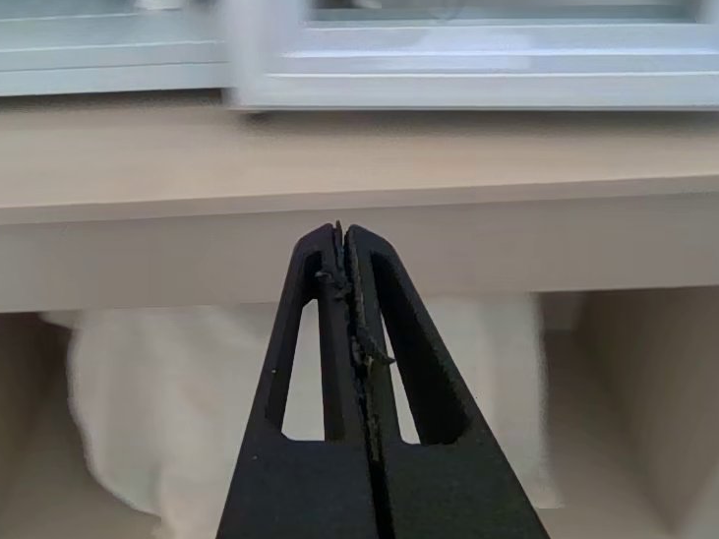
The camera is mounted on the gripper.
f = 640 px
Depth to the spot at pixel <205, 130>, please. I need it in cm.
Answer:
Its depth is about 49.0 cm.
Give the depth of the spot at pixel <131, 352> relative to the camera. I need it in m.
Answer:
Its depth is about 0.648 m.
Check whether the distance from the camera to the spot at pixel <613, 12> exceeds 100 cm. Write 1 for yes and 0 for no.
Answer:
0
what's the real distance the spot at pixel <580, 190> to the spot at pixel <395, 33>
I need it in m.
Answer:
Looks like 0.166 m.
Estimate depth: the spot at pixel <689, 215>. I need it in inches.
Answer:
The camera is 18.6 in from the spot at pixel <689, 215>.
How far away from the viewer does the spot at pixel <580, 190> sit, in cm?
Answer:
Maybe 44.5 cm.
